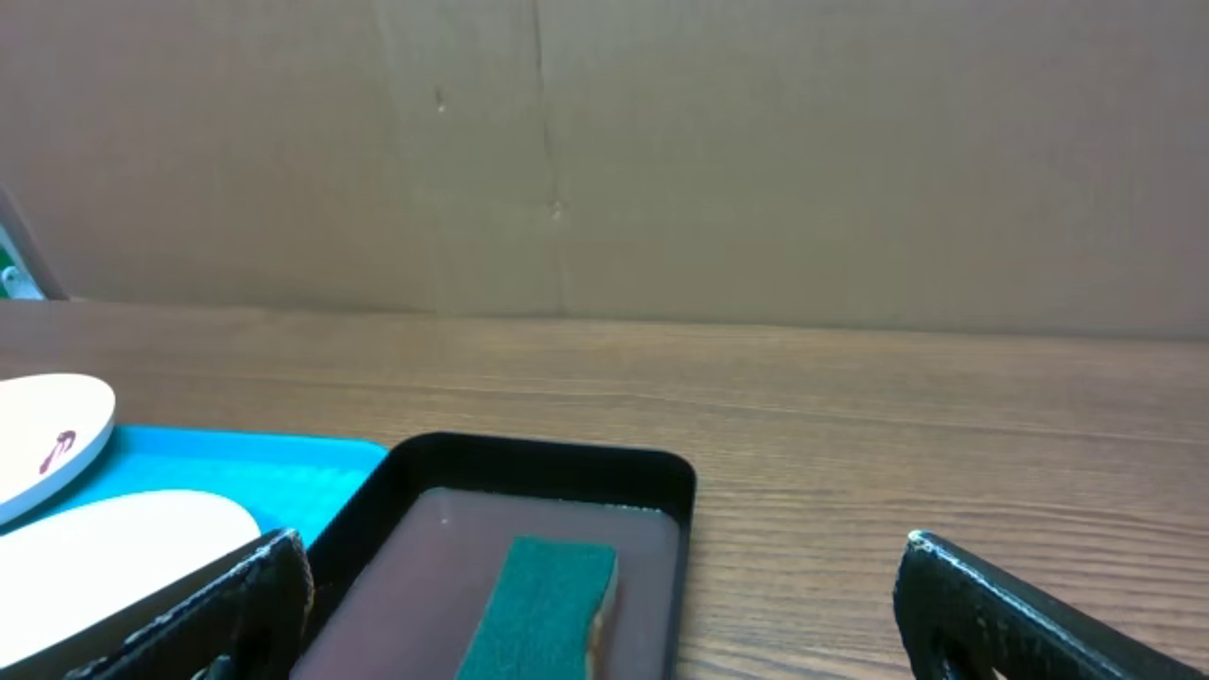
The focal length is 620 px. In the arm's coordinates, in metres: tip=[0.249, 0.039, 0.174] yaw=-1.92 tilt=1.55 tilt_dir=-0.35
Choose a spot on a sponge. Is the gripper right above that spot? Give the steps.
Sponge: pixel (548, 595)
Going straight down, the gripper lands: below the picture
Offset right in the picture ≈ -0.031 m
Offset up in the picture ≈ 0.130 m
Picture right, in the arm's axes = (cos(yaw), sin(yaw)) = (cos(-1.92), sin(-1.92)) = (-0.342, -0.940)
Picture up, in the arm's axes = (-sin(yaw), cos(yaw)) = (0.940, -0.342)
Move = offset right × picture right + offset up × picture up = -0.031 × (-0.342, -0.940) + 0.130 × (0.940, -0.342) = (0.133, -0.015) m
New position = tip + move = (0.249, 0.039) + (0.133, -0.015) = (0.382, 0.024) m
Length of the move = √(0.133² + (-0.015)²) = 0.134 m
Lined up (within 0.02 m)? 0.134 ≥ 0.02, so no
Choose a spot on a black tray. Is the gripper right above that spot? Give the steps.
Black tray: pixel (548, 469)
Going straight down, the gripper lands: below the picture
Offset right in the picture ≈ -0.040 m
Offset up in the picture ≈ 0.233 m
Picture right, in the arm's axes = (cos(yaw), sin(yaw)) = (cos(-1.92), sin(-1.92)) = (-0.342, -0.940)
Picture up, in the arm's axes = (-sin(yaw), cos(yaw)) = (0.940, -0.342)
Move = offset right × picture right + offset up × picture up = -0.040 × (-0.342, -0.940) + 0.233 × (0.940, -0.342) = (0.233, -0.042) m
New position = tip + move = (0.249, 0.039) + (0.233, -0.042) = (0.482, -0.003) m
Length of the move = √(0.233² + (-0.042)²) = 0.237 m
Lined up (within 0.02 m)? 0.237 ≥ 0.02, so no
